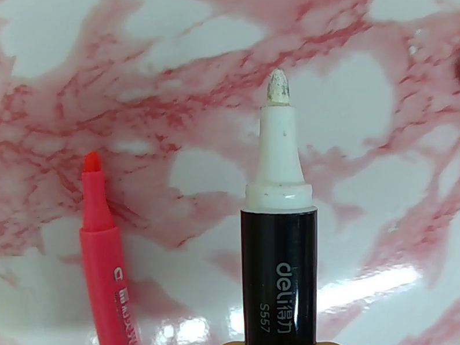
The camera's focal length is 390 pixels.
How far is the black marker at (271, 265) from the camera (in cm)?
7.4
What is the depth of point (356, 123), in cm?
15.4
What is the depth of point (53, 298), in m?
0.124
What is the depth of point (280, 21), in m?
0.145
